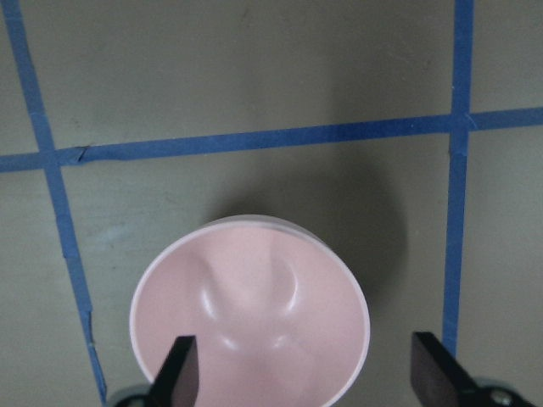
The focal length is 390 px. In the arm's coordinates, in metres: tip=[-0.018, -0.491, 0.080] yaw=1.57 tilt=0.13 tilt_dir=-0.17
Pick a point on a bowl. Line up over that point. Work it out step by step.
Bowl: pixel (251, 322)
Spot straight below the gripper: (296, 272)
Gap right in the image ≈ -0.029 m
Gap up in the image ≈ -0.036 m
Image right, in the arm's axes = (cos(yaw), sin(yaw)) = (cos(1.57), sin(1.57)) = (0.001, 1.000)
Image up, in the arm's axes = (-sin(yaw), cos(yaw)) = (-1.000, 0.001)
Move = gap right × image right + gap up × image up = -0.029 × (0.001, 1.000) + (-0.036) × (-1.000, 0.001) = (0.036, -0.029) m
New position = tip + move = (-0.018, -0.491) + (0.036, -0.029) = (0.018, -0.520) m
Length of the move = √(0.036² + (-0.029)²) = 0.046 m
Lined up before moving (within 0.02 m)? 0.046 ≥ 0.02, so no
